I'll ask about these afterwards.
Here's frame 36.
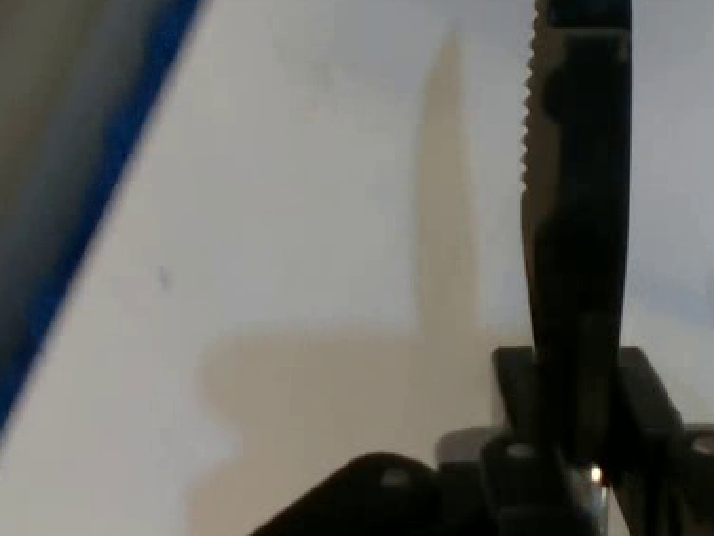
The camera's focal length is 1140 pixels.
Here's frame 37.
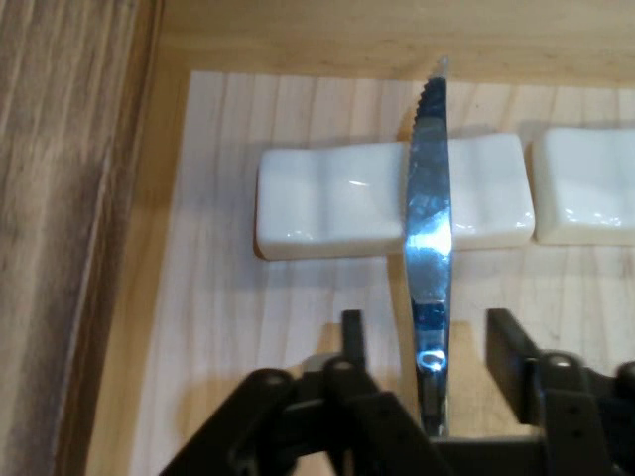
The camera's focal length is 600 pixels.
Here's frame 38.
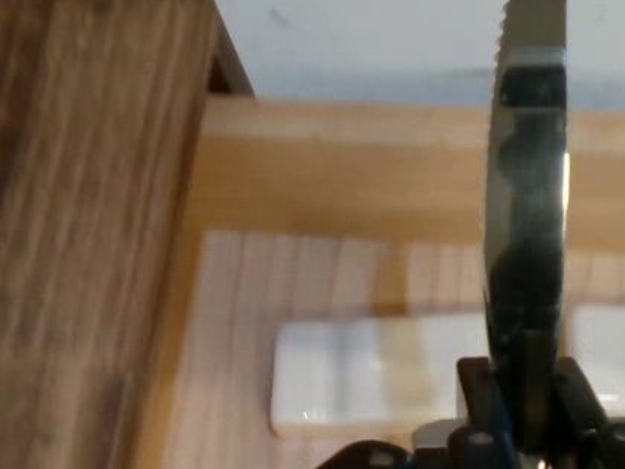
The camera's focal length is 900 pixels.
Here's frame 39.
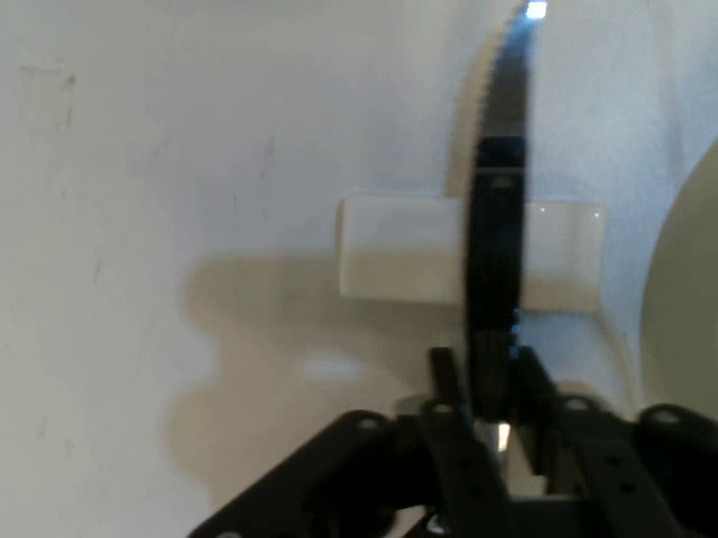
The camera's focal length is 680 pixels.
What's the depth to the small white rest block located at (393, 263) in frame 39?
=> 20.1 cm
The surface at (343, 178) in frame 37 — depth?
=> 24.4 cm
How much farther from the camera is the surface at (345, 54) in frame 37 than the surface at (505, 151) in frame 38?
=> 10.8 cm
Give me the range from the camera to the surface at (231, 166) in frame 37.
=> 27.1 cm
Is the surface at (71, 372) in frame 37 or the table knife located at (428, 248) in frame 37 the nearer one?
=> The surface at (71, 372) in frame 37
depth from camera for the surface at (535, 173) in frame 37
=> 24.3 cm
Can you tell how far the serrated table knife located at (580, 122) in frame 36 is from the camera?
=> 14.2 cm
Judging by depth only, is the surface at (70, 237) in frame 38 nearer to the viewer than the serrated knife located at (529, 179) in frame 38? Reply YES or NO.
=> NO
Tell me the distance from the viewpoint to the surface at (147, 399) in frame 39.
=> 22.6 cm
